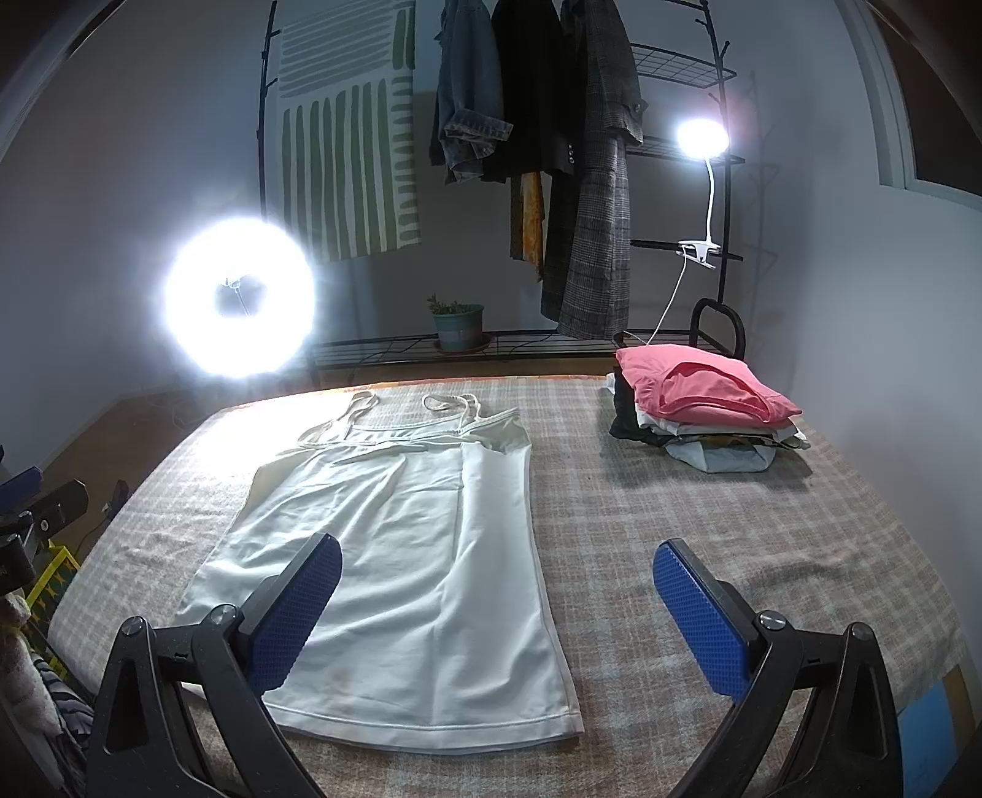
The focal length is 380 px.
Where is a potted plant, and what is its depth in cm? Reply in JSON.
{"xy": [458, 322], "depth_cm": 102.3}
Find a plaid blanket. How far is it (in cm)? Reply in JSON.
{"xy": [803, 536], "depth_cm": 29.2}
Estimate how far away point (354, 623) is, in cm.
25.6
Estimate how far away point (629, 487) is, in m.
0.39
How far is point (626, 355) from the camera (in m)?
0.54
